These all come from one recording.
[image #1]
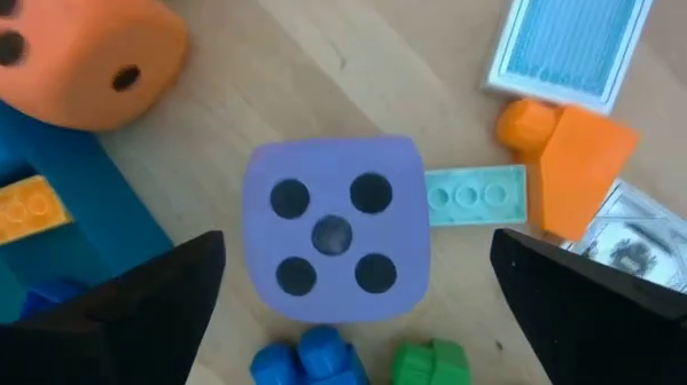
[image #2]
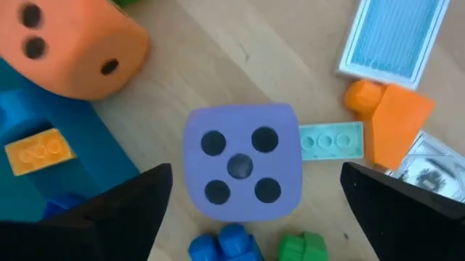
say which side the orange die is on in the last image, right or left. left
